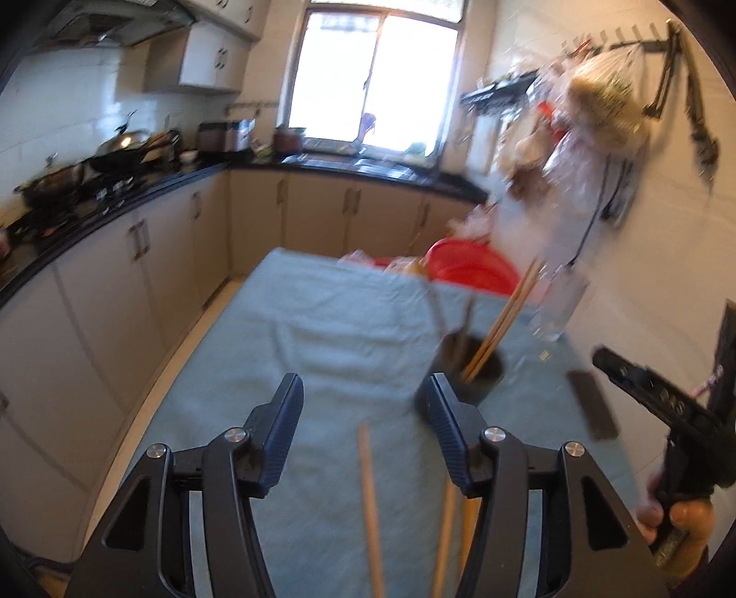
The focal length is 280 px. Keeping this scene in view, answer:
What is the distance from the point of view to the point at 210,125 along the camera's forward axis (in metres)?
1.147

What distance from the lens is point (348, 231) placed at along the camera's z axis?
4.980 ft

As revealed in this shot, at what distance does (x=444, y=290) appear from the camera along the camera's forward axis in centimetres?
60.1

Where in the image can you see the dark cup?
(451, 377)

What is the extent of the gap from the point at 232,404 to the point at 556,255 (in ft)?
3.094

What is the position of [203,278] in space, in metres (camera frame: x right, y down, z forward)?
(-0.880, -0.152, 1.350)

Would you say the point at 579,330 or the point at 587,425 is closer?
the point at 587,425

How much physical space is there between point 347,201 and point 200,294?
944mm

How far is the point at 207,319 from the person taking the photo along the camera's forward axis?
1407mm

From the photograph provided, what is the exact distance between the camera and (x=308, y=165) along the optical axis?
1.327 meters

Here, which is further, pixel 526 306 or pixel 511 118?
pixel 511 118

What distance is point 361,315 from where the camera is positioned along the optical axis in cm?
47.6

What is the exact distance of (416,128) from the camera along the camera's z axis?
5.508 ft

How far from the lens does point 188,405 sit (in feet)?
0.879

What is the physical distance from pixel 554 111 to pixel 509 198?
47.3cm

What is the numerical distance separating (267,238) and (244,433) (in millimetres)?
1645

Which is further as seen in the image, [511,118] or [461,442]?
[511,118]

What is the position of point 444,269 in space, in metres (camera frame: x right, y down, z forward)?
(0.293, -0.139, 1.027)
